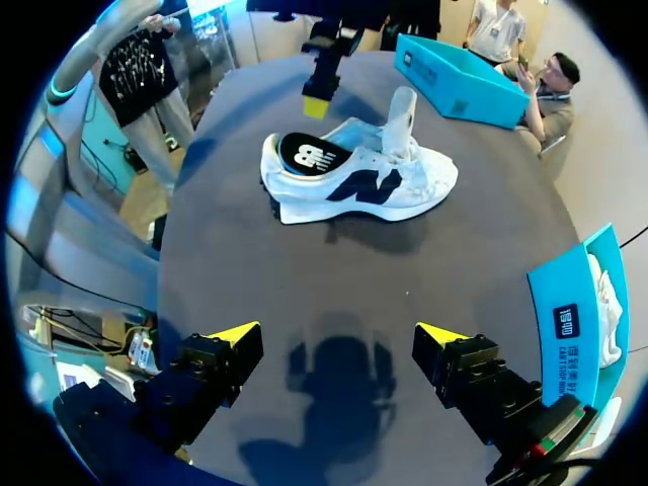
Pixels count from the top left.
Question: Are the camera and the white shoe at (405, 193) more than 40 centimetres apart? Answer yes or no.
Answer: No.

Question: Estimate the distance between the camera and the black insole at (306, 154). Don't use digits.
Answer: Twenty-four centimetres.

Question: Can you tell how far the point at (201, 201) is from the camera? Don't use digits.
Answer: Thirty-three centimetres.

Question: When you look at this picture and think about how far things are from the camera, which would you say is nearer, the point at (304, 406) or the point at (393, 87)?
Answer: The point at (304, 406).

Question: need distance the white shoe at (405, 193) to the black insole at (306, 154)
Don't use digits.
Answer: Fourteen centimetres.

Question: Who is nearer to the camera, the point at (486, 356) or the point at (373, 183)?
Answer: The point at (486, 356).

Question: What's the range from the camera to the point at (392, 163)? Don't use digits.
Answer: Twenty-four centimetres.

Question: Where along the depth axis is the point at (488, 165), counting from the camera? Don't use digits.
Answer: Thirty-six centimetres.

